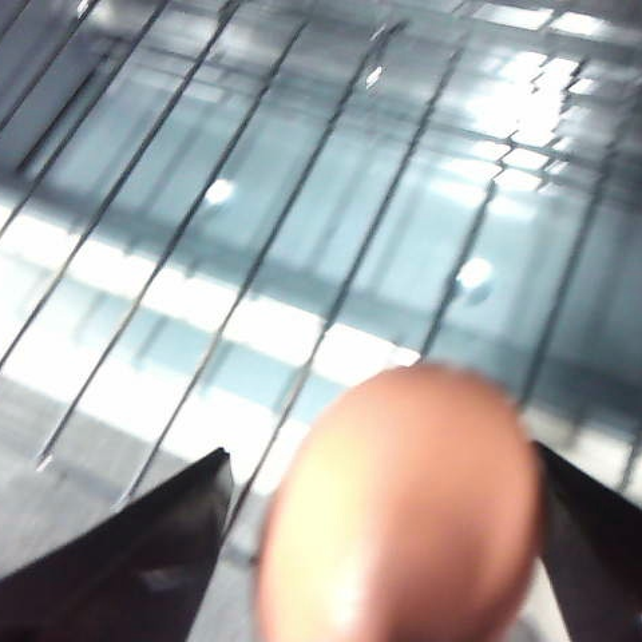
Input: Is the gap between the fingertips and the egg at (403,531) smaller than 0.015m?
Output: no
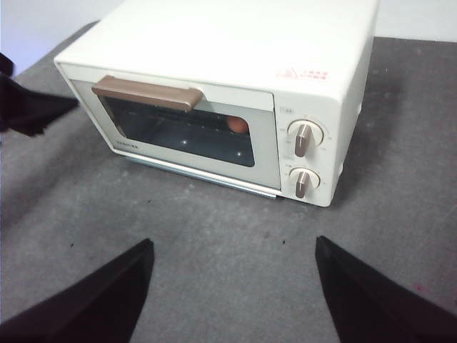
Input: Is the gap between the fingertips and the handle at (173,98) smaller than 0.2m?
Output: no
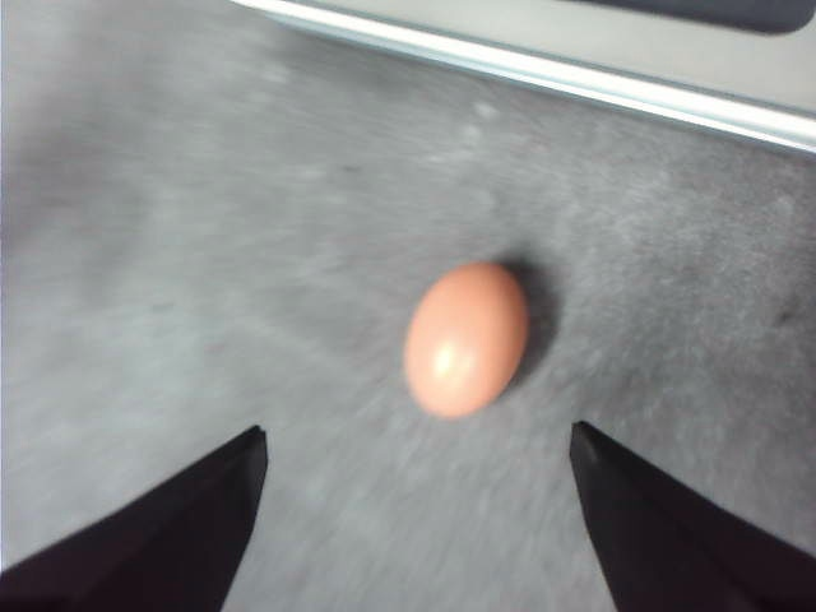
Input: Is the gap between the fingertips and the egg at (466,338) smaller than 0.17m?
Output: yes
